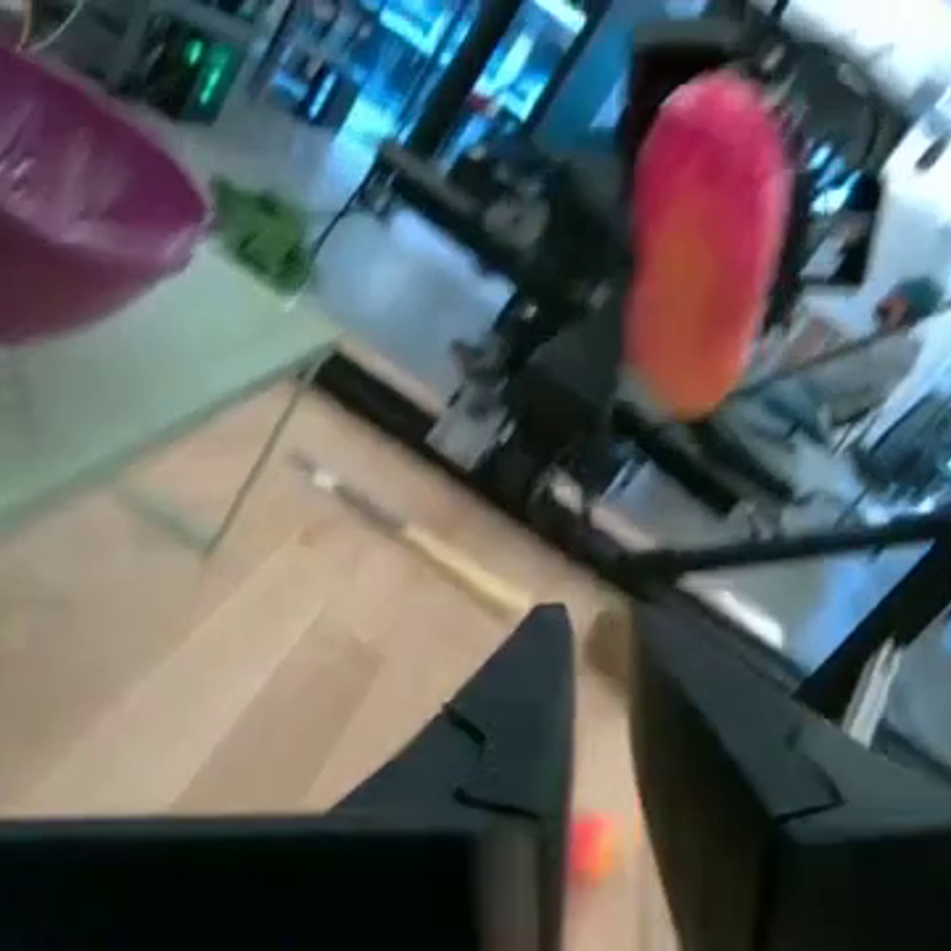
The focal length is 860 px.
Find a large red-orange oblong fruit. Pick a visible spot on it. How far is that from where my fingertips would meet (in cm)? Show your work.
Where the fingertips would meet: at (593, 633), depth ≈ 11.0 cm
Large red-orange oblong fruit: at (709, 188), depth ≈ 28.7 cm
Forward = object depth - fingertip depth = 28.7 - 11.0 = 17.7 cm
Right of the fingertips ≈ 5.6 cm
Down from the fingertips ≈ -11.8 cm
Straight-line distance = √(forward² + right² + down²) = √(17.7² + 5.6² + (-11.8)²) = 22.0 cm
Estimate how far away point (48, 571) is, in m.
0.414
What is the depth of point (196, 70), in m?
4.496
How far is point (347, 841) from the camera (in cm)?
3.5
